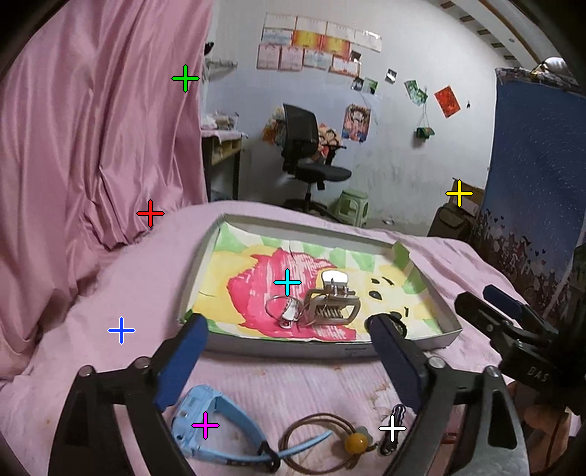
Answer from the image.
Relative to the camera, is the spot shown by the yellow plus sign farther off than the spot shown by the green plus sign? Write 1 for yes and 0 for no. 1
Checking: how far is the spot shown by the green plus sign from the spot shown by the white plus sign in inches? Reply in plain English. Straight-line distance, the spot shown by the green plus sign to the spot shown by the white plus sign: 47.9 inches.
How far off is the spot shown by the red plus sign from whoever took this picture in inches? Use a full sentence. In camera coordinates, the spot shown by the red plus sign has a depth of 23.5 inches.
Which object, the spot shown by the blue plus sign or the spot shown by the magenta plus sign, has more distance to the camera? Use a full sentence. Looking at the spot shown by the blue plus sign and the spot shown by the magenta plus sign, the one further back is the spot shown by the blue plus sign.
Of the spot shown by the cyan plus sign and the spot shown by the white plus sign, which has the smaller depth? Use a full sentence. Of the spot shown by the cyan plus sign and the spot shown by the white plus sign, the one in front from the camera's view is the spot shown by the white plus sign.
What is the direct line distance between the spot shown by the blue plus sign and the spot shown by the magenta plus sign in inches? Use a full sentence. The spot shown by the blue plus sign and the spot shown by the magenta plus sign sit about 5.4 inches from each other.
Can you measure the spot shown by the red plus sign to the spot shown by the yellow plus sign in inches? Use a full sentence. The straight-line distance between the spot shown by the red plus sign and the spot shown by the yellow plus sign is 75.2 inches.
